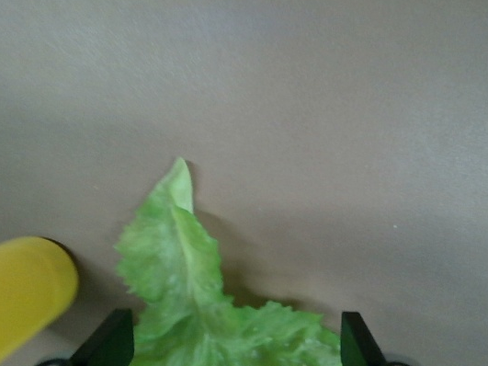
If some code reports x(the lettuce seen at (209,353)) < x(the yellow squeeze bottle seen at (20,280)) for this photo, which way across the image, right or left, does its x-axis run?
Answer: left
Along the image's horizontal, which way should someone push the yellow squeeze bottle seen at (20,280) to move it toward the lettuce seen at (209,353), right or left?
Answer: right
